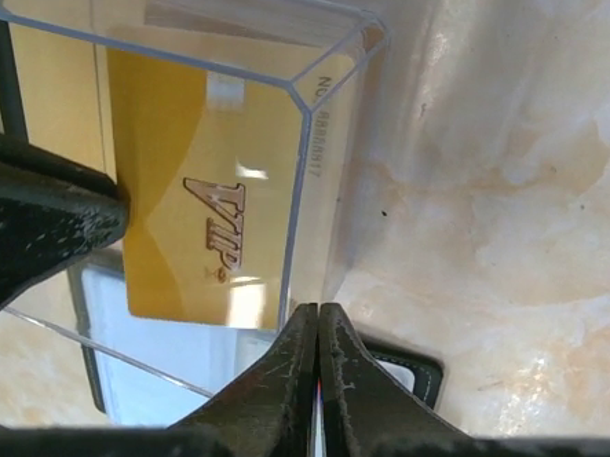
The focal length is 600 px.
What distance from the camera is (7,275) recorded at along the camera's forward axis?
0.452 feet

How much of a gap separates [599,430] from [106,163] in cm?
18.9

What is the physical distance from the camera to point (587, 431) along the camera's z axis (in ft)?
0.656

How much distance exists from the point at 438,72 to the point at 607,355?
0.104 metres

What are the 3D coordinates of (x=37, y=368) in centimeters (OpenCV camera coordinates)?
(-14.0, 7.3, 31.8)

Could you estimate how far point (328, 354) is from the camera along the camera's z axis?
106 mm

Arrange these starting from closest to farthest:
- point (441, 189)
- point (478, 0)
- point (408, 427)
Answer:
point (408, 427) < point (478, 0) < point (441, 189)

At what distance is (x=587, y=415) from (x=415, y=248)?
3.29 inches

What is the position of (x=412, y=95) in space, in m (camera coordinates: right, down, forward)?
(0.030, -0.037, 0.164)

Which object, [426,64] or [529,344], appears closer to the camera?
[426,64]

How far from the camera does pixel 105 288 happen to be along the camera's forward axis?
0.250 metres

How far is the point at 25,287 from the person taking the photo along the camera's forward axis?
0.143 meters

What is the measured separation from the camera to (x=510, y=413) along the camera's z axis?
209 millimetres

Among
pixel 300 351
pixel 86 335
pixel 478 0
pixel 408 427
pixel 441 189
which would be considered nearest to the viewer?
pixel 408 427

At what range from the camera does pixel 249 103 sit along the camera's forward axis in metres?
0.138

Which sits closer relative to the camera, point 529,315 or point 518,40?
point 518,40

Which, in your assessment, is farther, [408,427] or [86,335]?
[86,335]

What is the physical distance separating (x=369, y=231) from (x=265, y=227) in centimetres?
4.8

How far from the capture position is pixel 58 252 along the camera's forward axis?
0.474 feet

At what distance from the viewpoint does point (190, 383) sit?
0.872 ft

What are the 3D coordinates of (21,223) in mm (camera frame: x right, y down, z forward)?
(-60, -1, 130)

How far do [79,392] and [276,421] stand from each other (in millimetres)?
270
